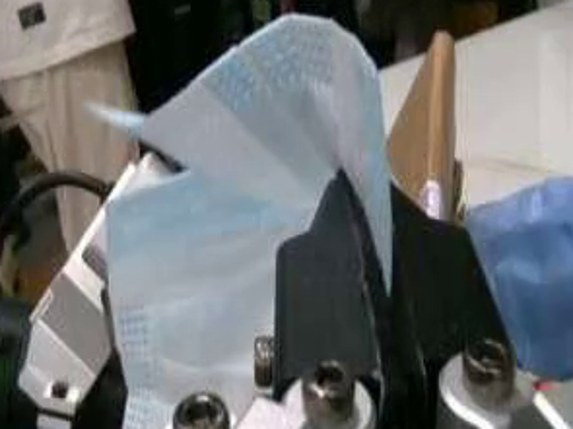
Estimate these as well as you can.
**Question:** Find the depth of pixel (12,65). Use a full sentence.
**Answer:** Measured from the camera, pixel (12,65) is 1.222 metres away.

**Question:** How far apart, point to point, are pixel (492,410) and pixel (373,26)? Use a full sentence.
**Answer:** Taking depth into account, pixel (492,410) and pixel (373,26) are 2.307 metres apart.

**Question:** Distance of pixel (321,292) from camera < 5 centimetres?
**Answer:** no

